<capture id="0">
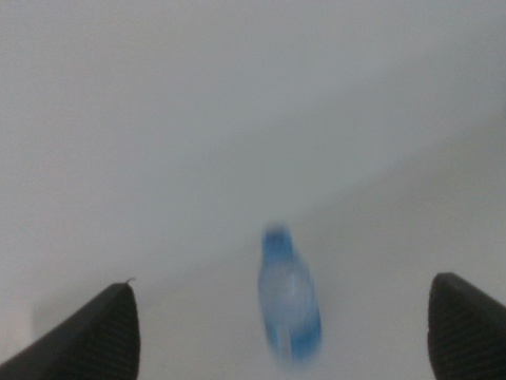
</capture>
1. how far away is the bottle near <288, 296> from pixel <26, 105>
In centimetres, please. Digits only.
32.8
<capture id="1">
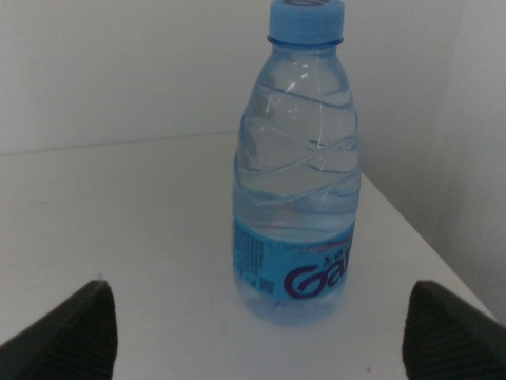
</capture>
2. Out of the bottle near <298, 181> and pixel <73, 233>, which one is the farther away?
pixel <73, 233>
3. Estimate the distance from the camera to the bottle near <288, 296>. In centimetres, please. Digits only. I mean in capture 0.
49.3
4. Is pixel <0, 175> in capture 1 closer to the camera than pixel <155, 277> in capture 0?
yes
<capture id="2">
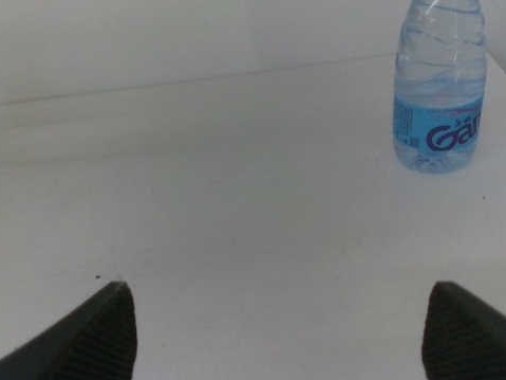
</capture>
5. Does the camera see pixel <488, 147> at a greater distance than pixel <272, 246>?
yes
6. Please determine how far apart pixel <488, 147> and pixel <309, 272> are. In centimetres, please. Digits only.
20.5
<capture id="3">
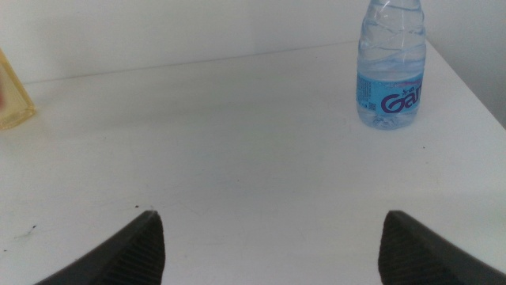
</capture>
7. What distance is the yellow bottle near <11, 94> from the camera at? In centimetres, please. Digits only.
51.9
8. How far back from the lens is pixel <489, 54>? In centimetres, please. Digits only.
59.0
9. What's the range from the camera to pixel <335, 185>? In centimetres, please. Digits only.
34.1
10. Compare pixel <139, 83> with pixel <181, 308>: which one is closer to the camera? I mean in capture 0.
pixel <139, 83>
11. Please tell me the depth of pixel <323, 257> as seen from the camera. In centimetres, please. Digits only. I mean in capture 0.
67.9
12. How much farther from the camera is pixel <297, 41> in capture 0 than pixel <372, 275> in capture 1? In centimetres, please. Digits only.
29.3
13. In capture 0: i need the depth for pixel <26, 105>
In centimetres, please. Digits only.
49.3
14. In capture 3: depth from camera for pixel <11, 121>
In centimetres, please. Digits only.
52.8
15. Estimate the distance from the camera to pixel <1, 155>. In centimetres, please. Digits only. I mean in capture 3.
46.1
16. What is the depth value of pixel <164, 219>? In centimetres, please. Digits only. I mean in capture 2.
39.5
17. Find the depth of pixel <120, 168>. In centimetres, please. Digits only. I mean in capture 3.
40.7
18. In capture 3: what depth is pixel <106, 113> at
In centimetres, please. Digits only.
51.1
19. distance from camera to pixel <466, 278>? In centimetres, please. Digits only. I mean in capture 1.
51.7
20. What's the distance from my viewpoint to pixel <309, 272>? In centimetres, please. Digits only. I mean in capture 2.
32.9
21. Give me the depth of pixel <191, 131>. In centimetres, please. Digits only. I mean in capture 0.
59.3
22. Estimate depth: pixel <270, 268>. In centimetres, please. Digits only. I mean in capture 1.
24.1
